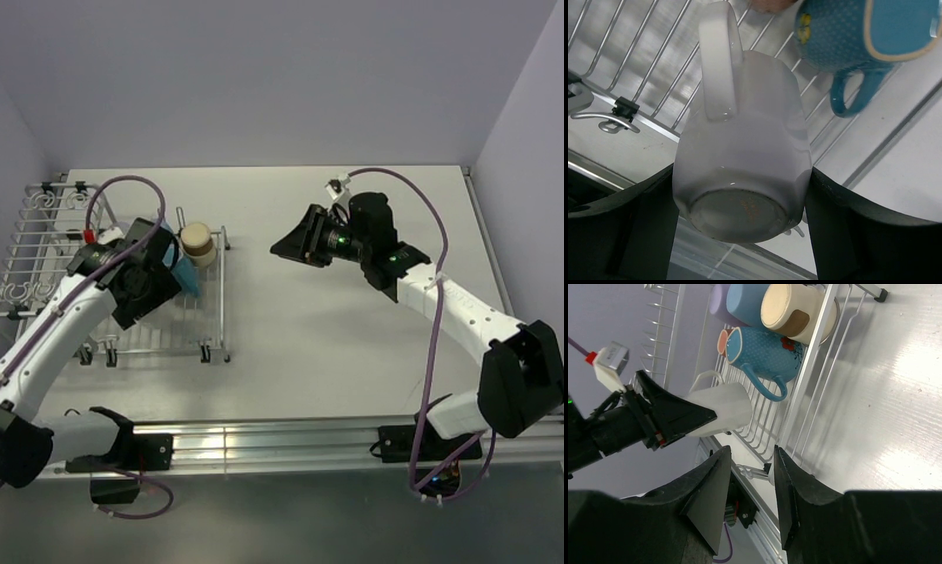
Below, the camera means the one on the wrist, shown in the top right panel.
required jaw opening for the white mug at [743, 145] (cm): 6.4
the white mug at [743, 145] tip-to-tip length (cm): 11.7
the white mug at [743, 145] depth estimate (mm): 100
